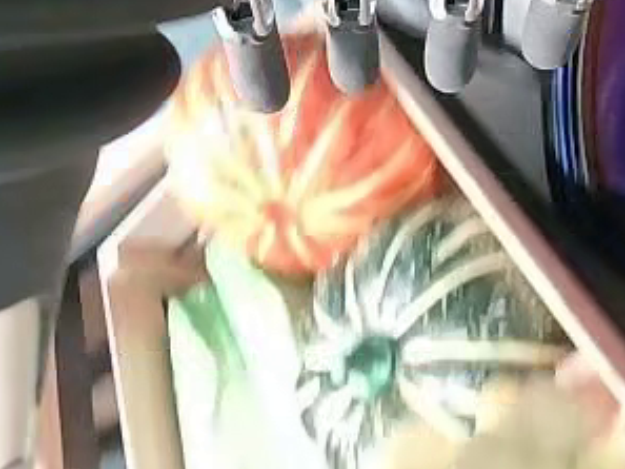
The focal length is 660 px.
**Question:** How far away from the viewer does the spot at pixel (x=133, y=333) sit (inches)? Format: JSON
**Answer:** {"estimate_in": 24.0}

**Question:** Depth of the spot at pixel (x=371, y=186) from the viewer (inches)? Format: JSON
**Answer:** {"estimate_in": 17.0}

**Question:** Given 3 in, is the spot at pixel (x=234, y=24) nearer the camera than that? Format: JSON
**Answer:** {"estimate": false}

